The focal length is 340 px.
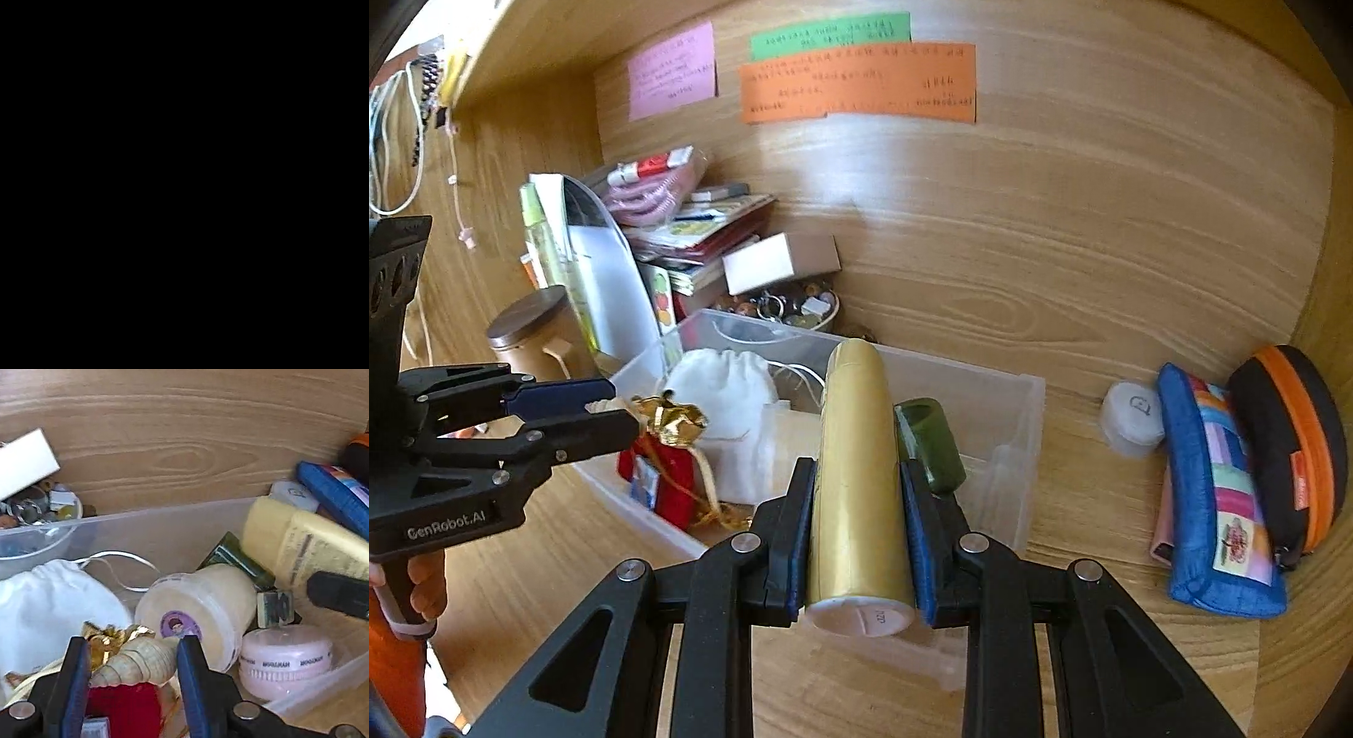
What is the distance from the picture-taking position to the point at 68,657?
102 millimetres

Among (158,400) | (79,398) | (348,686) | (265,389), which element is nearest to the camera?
(348,686)

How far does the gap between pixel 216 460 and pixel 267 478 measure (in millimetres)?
86

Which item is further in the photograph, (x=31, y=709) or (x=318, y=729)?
(x=318, y=729)

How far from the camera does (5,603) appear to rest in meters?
0.171

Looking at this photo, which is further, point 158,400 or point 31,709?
point 158,400

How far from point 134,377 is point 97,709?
0.266m

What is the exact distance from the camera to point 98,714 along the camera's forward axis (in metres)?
0.148

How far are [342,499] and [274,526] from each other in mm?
234

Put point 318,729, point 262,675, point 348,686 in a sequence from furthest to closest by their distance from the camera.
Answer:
point 348,686
point 318,729
point 262,675

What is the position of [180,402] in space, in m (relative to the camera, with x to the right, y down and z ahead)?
(0.000, -0.147, 0.308)

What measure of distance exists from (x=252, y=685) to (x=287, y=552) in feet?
0.263

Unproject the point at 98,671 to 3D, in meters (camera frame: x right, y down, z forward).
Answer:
(-0.031, 0.043, 0.116)

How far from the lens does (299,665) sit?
0.568 feet

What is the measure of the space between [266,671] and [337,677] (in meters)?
0.041

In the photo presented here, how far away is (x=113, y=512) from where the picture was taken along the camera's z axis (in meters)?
0.348

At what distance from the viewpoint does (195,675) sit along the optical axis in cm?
9.9

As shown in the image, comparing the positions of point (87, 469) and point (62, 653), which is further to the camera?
point (87, 469)

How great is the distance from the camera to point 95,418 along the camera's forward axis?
11.11 inches

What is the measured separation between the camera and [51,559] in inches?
8.71

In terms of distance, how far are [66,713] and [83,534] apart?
159mm

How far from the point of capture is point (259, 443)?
0.378 metres

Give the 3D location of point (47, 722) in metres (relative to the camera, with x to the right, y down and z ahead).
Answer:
(-0.033, 0.043, 0.072)
